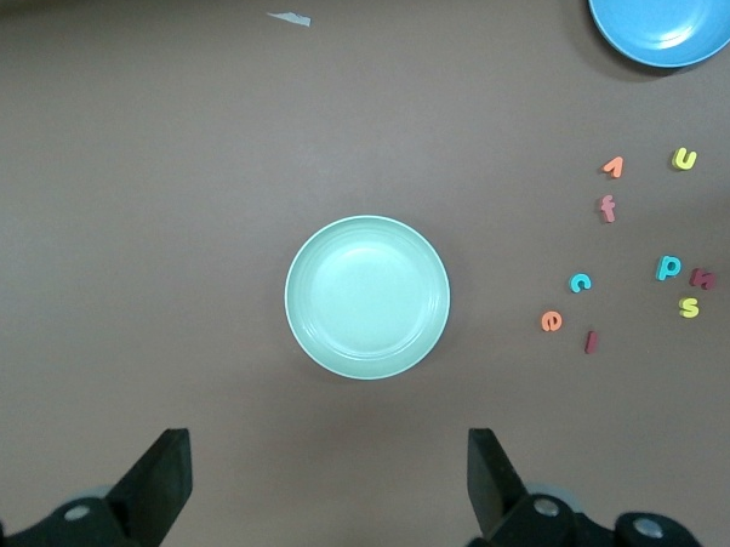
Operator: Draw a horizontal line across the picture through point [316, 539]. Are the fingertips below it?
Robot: No.
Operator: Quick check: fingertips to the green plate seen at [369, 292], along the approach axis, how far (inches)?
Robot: 16.4 in from the fingertips.
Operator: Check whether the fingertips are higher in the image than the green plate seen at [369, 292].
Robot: No.
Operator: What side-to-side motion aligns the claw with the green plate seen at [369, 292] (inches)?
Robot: It comes to 0.8 in to the right.
